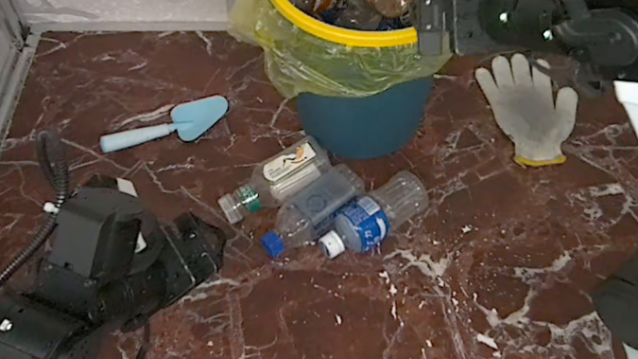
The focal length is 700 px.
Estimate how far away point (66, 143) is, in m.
1.082
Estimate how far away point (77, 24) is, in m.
1.283
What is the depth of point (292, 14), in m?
0.833
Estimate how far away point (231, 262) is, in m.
0.957
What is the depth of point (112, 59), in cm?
120.6
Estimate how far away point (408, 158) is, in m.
1.069
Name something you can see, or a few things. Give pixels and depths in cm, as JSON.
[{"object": "square clear bottle blue cap", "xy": [299, 219], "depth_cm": 94.1}, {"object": "clear bottle green cap", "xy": [307, 156], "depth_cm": 98.9}, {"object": "white knitted work glove", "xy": [536, 117], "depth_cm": 110.5}]
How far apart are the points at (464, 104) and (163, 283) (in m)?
0.640
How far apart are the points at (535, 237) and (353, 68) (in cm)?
37.9
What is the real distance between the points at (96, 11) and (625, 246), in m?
0.951
